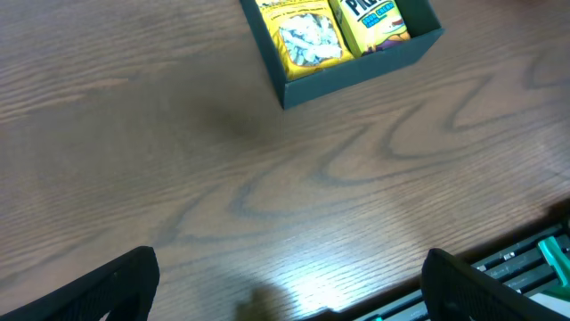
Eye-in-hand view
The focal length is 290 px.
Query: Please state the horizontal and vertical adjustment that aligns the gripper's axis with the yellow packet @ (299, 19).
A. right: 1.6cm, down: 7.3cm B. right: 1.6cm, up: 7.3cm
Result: B
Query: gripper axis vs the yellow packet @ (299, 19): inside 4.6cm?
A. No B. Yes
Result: A
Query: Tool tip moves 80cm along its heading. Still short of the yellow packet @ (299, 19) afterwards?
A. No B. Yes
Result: A
